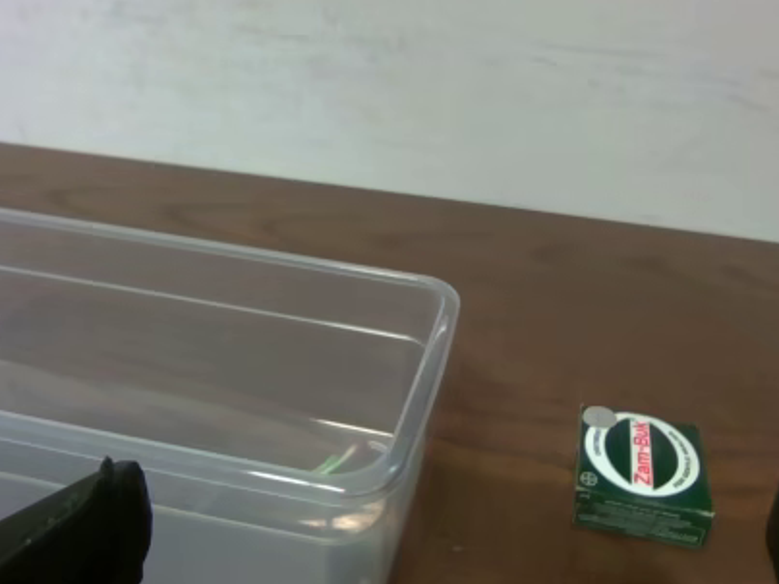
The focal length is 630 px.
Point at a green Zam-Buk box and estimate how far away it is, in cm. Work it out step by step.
Location: (642, 482)
Opposite edges: (577, 463), (708, 488)
Size in pixels = √((708 − 577)² + (488 − 463)²) = 133 px
Actual size ≈ 6.1 cm
Distance from the camera = focal length × actual size / size in pixels = 630 × 6.1 / 133 = 28.9 cm
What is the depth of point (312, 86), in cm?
58.1
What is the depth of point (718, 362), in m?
0.425
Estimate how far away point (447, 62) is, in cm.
55.3
